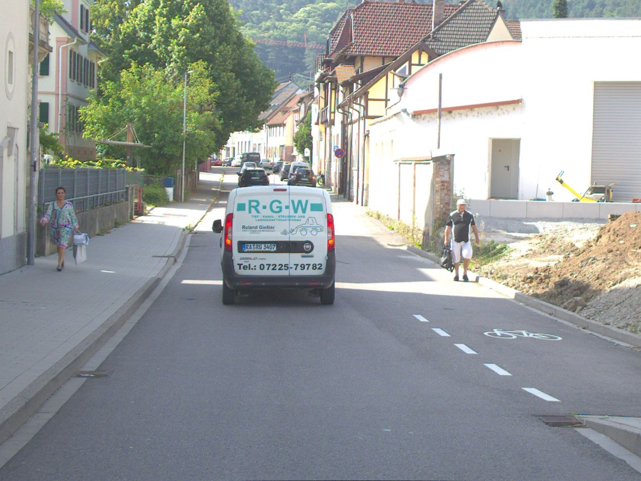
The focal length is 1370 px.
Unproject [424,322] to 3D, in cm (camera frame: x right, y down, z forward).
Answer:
(145, 114, 1911)

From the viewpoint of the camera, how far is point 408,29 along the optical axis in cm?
7516

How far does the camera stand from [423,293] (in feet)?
80.4

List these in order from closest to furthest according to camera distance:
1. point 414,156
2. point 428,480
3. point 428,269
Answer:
point 428,480 < point 428,269 < point 414,156

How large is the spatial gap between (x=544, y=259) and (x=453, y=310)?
9.77 m

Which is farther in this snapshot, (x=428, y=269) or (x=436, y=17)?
(x=436, y=17)

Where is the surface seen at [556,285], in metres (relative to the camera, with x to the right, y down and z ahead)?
(4.39, 0.83, 25.47)

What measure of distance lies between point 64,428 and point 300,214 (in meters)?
11.1

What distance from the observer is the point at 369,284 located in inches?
1017

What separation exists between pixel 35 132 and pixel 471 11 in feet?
160

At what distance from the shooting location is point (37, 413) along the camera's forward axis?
10.0m

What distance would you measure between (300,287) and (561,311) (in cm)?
430

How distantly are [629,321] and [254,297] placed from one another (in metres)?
5.68

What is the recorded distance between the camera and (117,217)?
40058 millimetres

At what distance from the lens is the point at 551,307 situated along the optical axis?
22427 mm

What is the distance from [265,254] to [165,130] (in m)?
48.2

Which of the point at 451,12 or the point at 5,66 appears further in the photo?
the point at 451,12

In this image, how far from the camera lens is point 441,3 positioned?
3015 inches

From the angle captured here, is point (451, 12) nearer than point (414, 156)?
No

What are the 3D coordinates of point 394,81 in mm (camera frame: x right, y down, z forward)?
(3781, -8071, 70196)

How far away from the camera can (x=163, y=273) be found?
27604 millimetres

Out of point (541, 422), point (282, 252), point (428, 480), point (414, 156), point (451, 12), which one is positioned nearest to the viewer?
point (428, 480)

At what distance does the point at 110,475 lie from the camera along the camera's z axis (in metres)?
7.95
